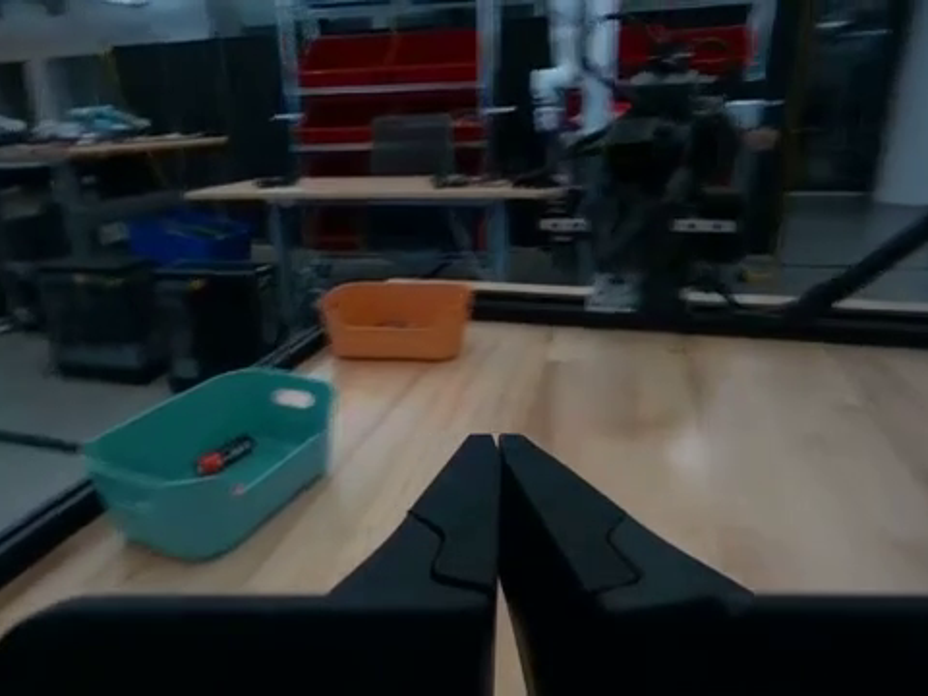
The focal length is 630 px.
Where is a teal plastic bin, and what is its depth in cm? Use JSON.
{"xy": [186, 513], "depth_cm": 35.4}
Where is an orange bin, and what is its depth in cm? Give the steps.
Position in the image: (376, 329)
Opposite edges: (325, 319), (466, 322)
Size in the image = sqrt((466 - 325)**2 + (322 - 319)**2) = 141 px
Real size ~ 14.6 cm
Depth = focal length * real size / size in the image = 630 * 14.6 / 141 = 65.2 cm
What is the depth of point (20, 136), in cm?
335.6
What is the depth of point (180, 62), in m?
4.086
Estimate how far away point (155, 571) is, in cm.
35.9
